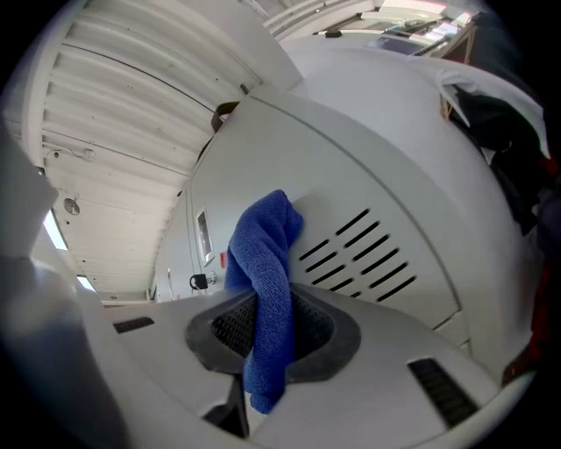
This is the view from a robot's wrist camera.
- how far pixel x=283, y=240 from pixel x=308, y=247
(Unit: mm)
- 21 mm
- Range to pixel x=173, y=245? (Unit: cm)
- 33.2 cm
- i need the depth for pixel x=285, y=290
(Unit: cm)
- 8.7 cm
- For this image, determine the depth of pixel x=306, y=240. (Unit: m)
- 0.105 m
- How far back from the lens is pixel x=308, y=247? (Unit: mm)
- 104 mm
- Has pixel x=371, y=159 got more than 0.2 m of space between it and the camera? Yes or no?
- No
